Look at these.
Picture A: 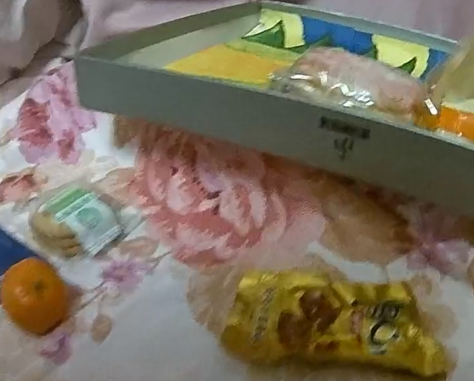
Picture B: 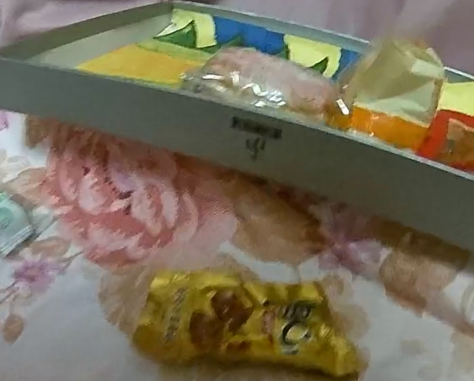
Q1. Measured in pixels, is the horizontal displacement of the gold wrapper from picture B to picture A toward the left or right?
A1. right

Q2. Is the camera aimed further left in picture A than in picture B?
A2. yes

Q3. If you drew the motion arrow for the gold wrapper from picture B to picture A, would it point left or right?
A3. right

